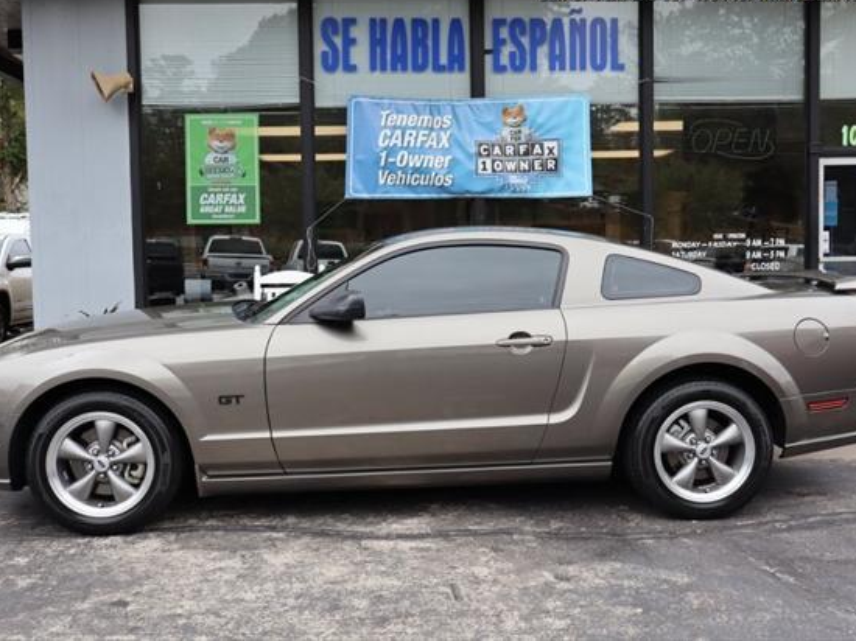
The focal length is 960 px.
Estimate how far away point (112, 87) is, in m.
8.258
